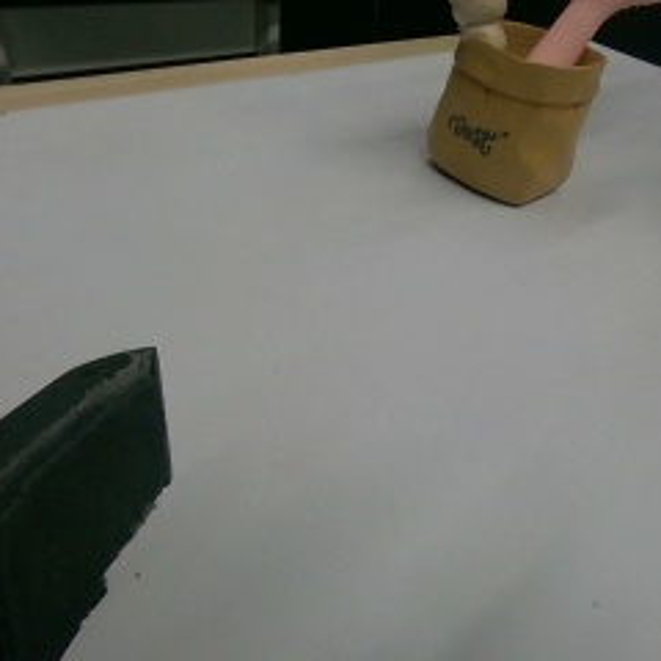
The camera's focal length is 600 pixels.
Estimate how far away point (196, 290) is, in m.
0.24
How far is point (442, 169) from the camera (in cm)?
36.1
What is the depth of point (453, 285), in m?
0.27
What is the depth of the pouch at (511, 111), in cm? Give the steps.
True span ~ 7.5 cm
Edge pixels: (448, 88), (577, 136)
Span in the image = sqrt((577 - 448)**2 + (136 - 88)**2) = 138 px
Depth = focal length * true span / span in the image = 600 * 7.5 / 138 = 32.6 cm
